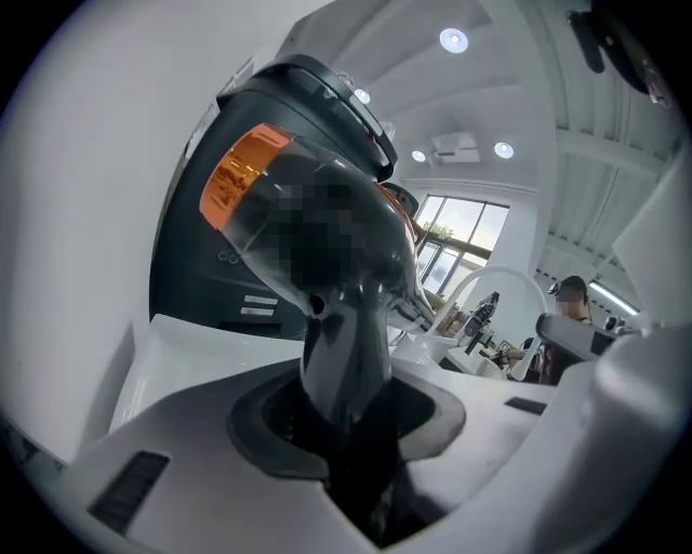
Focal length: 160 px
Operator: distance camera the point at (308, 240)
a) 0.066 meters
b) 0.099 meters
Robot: a)
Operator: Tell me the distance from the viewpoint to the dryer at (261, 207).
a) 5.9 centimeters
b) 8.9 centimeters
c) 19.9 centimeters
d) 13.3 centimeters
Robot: a)
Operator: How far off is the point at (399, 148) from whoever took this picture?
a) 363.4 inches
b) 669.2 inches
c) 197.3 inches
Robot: c)
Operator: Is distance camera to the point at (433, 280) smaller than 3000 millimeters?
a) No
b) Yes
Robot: a)
